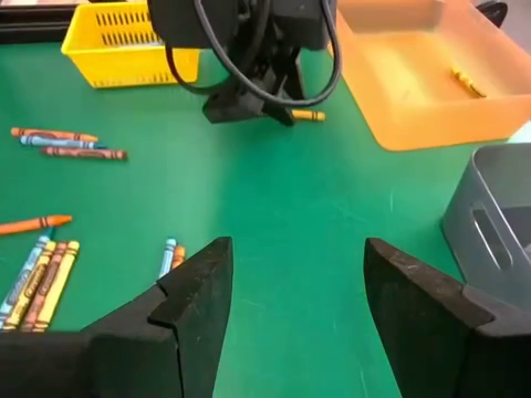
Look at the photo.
To make 'the yellow crayon near column 47, row 313 is ___ the camera than the orange crayon near column 20, row 132' true, which would you put in the blank, closer to or farther from?

closer to

Which of the yellow crayon near column 47, row 313 or the orange crayon near column 20, row 132 sits with a smaller gap to the image's upper border?

the orange crayon

Which half of the frame is the better place to drop a tool that must not touch the orange crayon near column 20, row 132, left or right?

right

Reading the picture as a north-up map, is the orange crayon near column 20, row 132 further north than the yellow crayon near column 47, row 313?

yes

Scanning this image left to right, as in English, would you reach the yellow crayon near column 47, row 313 before or after the centre?

before

